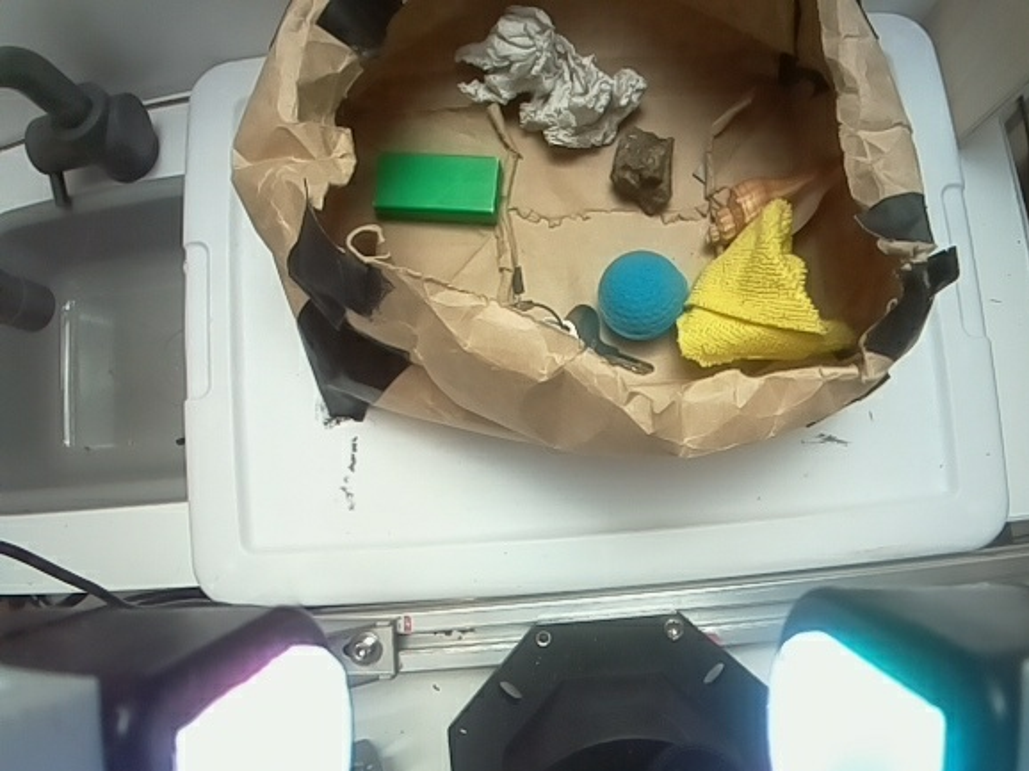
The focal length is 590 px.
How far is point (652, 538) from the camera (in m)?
0.291
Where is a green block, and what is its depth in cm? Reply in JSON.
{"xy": [438, 187], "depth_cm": 29.4}
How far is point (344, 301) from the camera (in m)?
0.196
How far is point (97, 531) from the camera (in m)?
0.326
